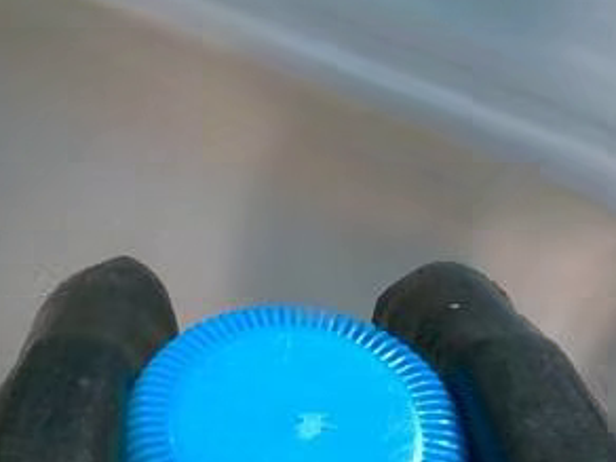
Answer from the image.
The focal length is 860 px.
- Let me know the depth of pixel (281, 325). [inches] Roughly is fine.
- Its depth is about 3 inches.
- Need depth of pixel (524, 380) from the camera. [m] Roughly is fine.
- 0.07 metres.
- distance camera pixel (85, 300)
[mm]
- Maybe 81 millimetres.
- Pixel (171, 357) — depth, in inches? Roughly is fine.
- About 3 inches from the camera.
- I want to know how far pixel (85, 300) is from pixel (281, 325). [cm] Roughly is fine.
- 2 centimetres or so.
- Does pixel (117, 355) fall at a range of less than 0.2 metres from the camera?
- Yes.
